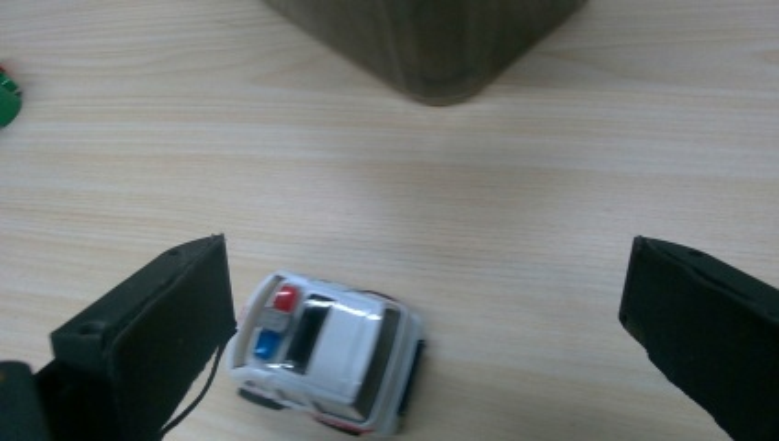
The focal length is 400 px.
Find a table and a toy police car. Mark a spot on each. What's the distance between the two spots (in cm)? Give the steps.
Table: pixel (513, 184), depth: about 16.2 cm
Toy police car: pixel (327, 353), depth: about 10.4 cm
Gap in the image plane: about 8.3 cm
Depth gap = 16.2 - 10.4 = 5.8 cm
Total distance = sqrt(gap in the image plane^2 + depth gap^2) = sqrt(8.3^2 + 5.8^2) = 10.1 cm
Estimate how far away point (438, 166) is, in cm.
17.3
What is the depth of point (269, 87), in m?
0.219
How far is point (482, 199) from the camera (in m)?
0.161
